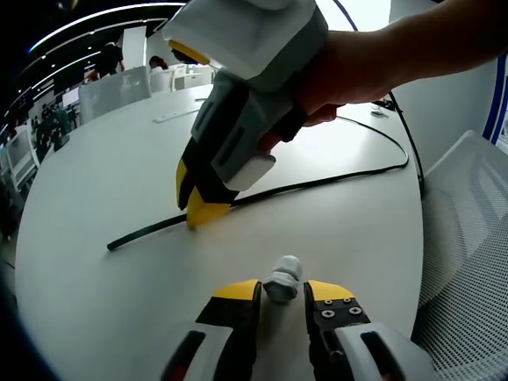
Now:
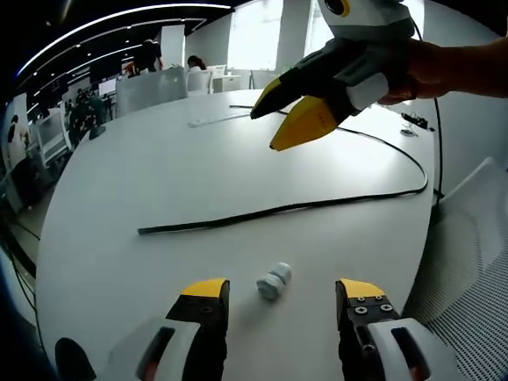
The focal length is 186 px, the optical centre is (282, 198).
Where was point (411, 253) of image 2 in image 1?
[413, 226]
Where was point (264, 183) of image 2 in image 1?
hidden
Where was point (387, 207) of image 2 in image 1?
[378, 184]
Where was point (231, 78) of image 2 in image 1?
[193, 76]
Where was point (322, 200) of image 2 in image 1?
[312, 182]
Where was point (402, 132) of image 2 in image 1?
[372, 113]
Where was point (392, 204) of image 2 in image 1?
[382, 180]
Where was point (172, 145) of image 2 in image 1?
[138, 143]
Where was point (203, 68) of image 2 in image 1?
[165, 67]
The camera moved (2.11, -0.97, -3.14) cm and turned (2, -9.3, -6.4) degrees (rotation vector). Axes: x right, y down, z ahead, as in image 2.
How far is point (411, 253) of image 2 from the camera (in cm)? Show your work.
In image 1: (413, 226)
Lens distortion: too large to triangulate
Depth by eye ≈ 19.7 cm
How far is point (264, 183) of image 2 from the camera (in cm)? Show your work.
In image 1: hidden, so can't triangulate
Depth by eye ≈ 27.8 cm
